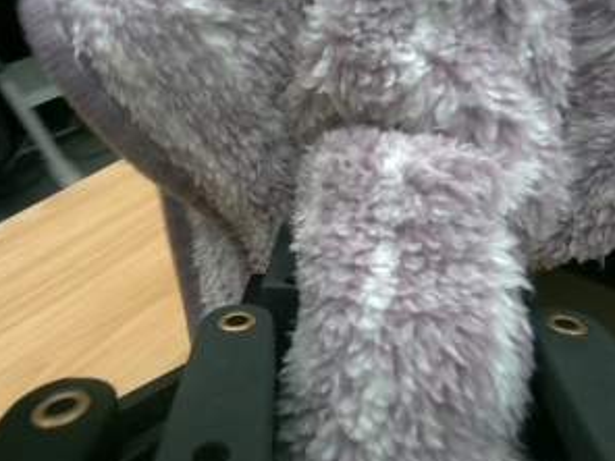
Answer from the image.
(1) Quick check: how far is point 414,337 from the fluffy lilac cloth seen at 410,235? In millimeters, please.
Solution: about 16 millimeters
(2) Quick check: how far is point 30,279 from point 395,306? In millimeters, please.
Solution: about 337 millimeters
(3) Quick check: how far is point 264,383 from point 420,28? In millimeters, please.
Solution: about 63 millimeters
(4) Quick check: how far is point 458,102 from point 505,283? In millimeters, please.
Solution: about 31 millimeters
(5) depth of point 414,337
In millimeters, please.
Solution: about 65 millimeters
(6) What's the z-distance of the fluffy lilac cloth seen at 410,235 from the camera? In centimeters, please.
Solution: about 7.1 centimeters
